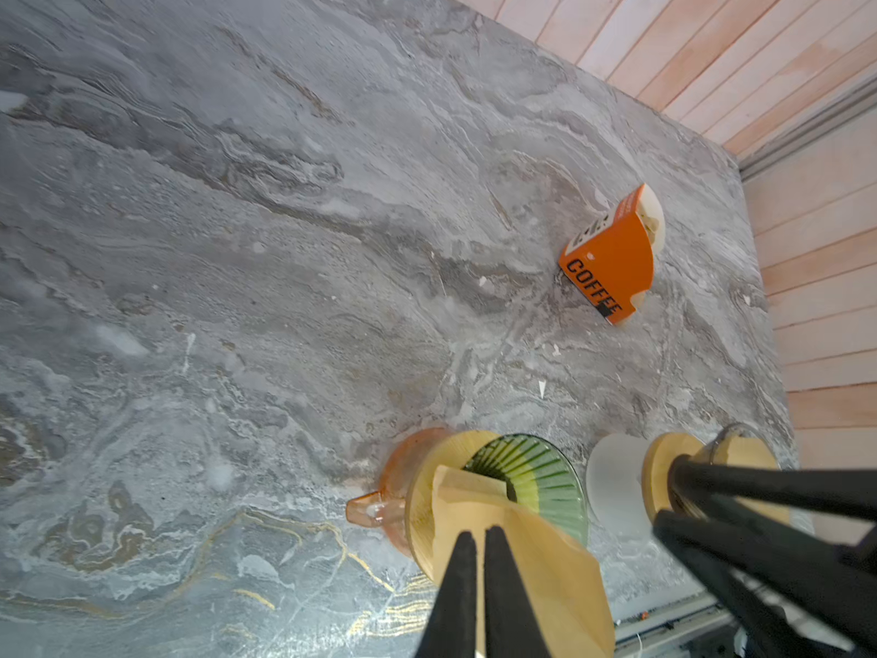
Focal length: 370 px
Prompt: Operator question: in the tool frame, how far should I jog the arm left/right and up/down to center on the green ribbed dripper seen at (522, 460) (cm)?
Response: right 2.9 cm and down 8.8 cm

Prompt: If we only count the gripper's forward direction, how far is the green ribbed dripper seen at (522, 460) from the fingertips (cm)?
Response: 12.1 cm

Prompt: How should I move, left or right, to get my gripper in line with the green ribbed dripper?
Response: right

